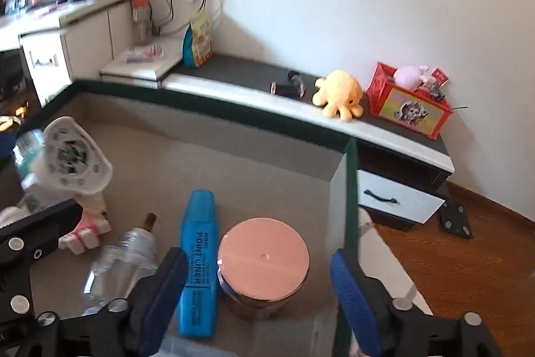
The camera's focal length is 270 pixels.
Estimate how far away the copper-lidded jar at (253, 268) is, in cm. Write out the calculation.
Actual size ≈ 4.5 cm
Edge pixels: (218, 268), (309, 268)
Size in pixels = 309 - 218 = 91 px
Distance from the camera = focal length × actual size / size in pixels = 270 × 4.5 / 91 = 13.4 cm
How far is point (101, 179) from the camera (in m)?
0.15
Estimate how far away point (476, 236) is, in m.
1.17
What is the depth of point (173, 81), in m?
0.92
